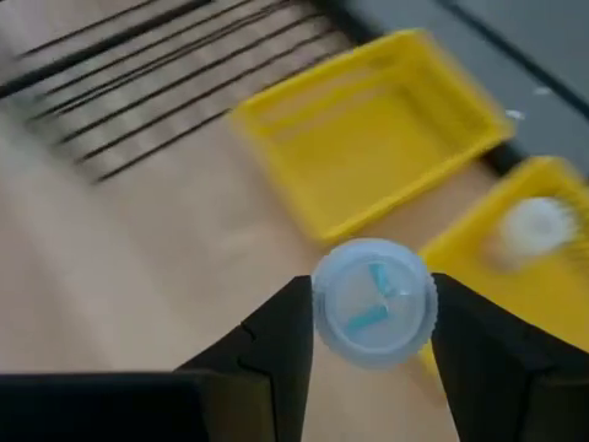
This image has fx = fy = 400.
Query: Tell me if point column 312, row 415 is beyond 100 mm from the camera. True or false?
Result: True.
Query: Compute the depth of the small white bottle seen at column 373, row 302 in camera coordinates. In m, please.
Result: I'd say 0.087 m.
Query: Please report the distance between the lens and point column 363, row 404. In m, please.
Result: 0.238 m or so.
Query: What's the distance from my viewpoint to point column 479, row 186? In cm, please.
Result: Point column 479, row 186 sits about 29.6 cm away.
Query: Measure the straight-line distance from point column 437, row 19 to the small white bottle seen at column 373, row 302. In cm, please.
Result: Looks like 175.2 cm.
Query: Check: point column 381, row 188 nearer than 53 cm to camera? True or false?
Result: True.
